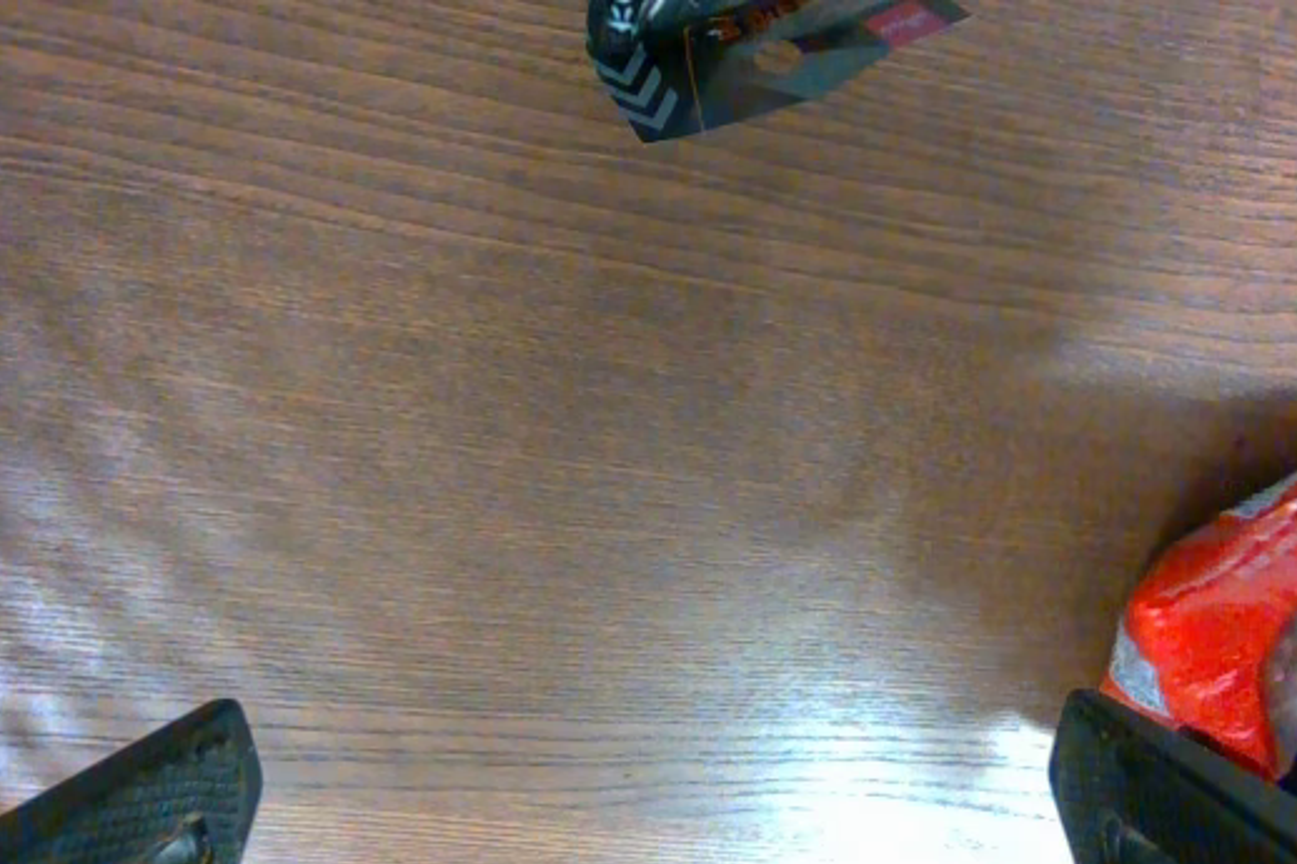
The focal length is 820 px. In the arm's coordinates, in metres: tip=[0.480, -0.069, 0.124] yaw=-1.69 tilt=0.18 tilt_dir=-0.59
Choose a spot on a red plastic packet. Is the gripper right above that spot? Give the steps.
Red plastic packet: pixel (1268, 624)
Where the gripper would land: (618, 434)
Error right in the picture ≈ 0.168 m
Error up in the picture ≈ -0.044 m
Picture right, in the arm's axes = (cos(yaw), sin(yaw)) = (cos(-1.69), sin(-1.69)) = (-0.119, -0.993)
Picture up, in the arm's axes = (-sin(yaw), cos(yaw)) = (0.993, -0.119)
Move = error right * picture right + error up * picture up = 0.168 * (-0.119, -0.993) + (-0.044) * (0.993, -0.119) = (-0.064, -0.162) m
Target = tip + move = (0.480, -0.069) + (-0.064, -0.162) = (0.416, -0.231) m
Length of the move = sqrt((-0.064)^2 + (-0.162)^2) = 0.174 m
Lined up (within 0.02 m)? 0.174 >= 0.02, so no
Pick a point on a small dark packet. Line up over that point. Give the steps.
Small dark packet: pixel (672, 48)
Where the gripper would land: (618, 434)
Error right in the picture ≈ 0.011 m
Error up in the picture ≈ 0.092 m
Picture right, in the arm's axes = (cos(yaw), sin(yaw)) = (cos(-1.69), sin(-1.69)) = (-0.119, -0.993)
Picture up, in the arm's axes = (-sin(yaw), cos(yaw)) = (0.993, -0.119)
Move = error right * picture right + error up * picture up = 0.011 * (-0.119, -0.993) + 0.092 * (0.993, -0.119) = (0.090, -0.022) m
Target = tip + move = (0.480, -0.069) + (0.090, -0.022) = (0.570, -0.091) m
Length of the move = sqrt(0.090^2 + (-0.022)^2) = 0.093 m
Already lined up (within 0.02 m)? 0.093 >= 0.02, so no
